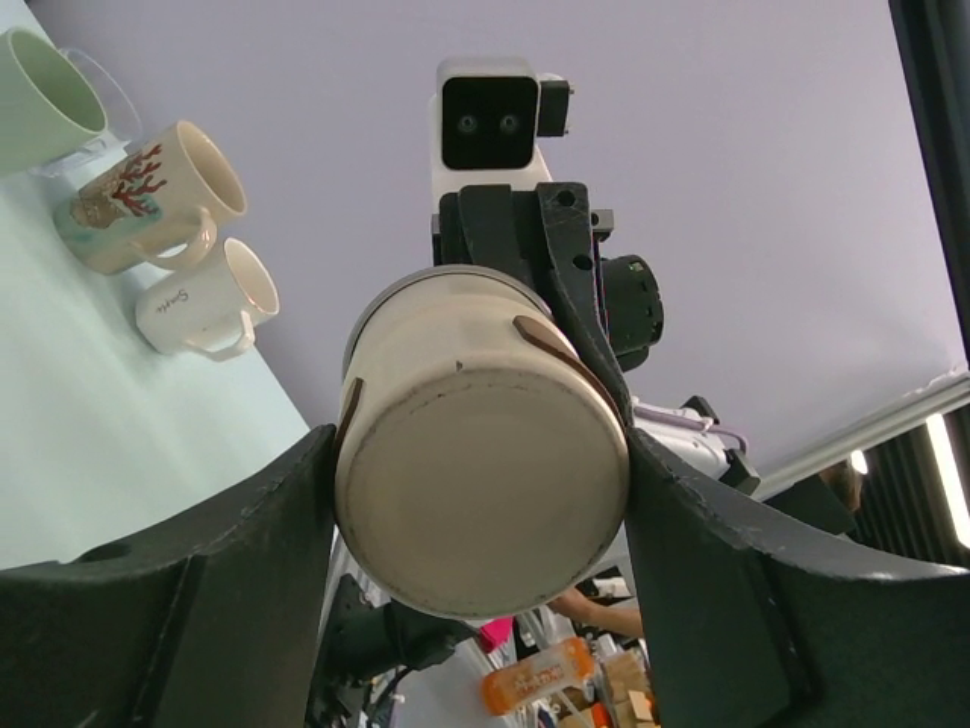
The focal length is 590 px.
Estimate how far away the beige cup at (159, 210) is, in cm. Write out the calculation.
Physical size ≈ 15.9 cm
Endpoints: (84, 262), (229, 163)
Apparent size = sqrt((229 - 84)^2 + (262 - 163)^2) = 176 px
Distance from the camera = focal length * physical size / apparent size = 590 * 15.9 / 176 = 53.3 cm
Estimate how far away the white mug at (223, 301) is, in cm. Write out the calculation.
Physical size ≈ 12.8 cm
Endpoints: (154, 346), (269, 273)
Apparent size = sqrt((269 - 154)^2 + (346 - 273)^2) = 136 px
Distance from the camera = focal length * physical size / apparent size = 590 * 12.8 / 136 = 55.5 cm
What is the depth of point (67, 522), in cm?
38.4
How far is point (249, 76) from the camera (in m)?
0.72
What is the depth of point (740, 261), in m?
0.84
